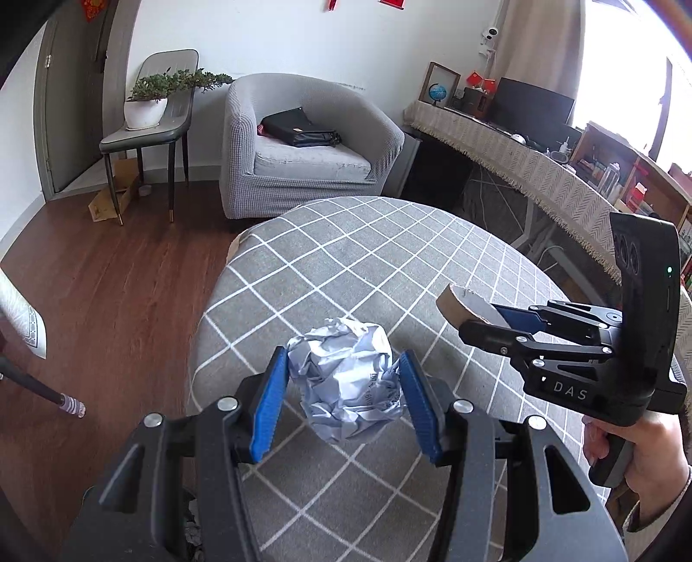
Input: Depth of the spot at column 488, row 122 from the viewer? Tell me briefly.
Output: The camera is 129.8 cm from the spot at column 488, row 122.
Input: Which has more distance from the camera: the spot at column 376, row 404 or the spot at column 436, row 97? Tell me briefly.
Output: The spot at column 436, row 97 is more distant.
Input: Say how much deeper the spot at column 206, row 136 sits than the spot at column 497, row 262. Tell me briefly.
Output: About 84.3 cm further away.
Input: I'd like the distance from the camera to the spot at column 189, row 108. Tell me briefly.
Output: The spot at column 189, row 108 sits about 92.8 cm away.
Input: Give me the depth of the spot at column 212, row 348. Tell me briefly.
Output: 14.8 cm, roughly.
Input: Can you measure the spot at column 206, row 136 to the spot at column 488, row 122? Tell me briefly.
Output: Straight line: 173.1 cm.
Input: Please determine how far apart the spot at column 212, row 348 and the spot at column 436, row 97 are. Tell me briefly.
Output: Best guess: 177.1 cm.
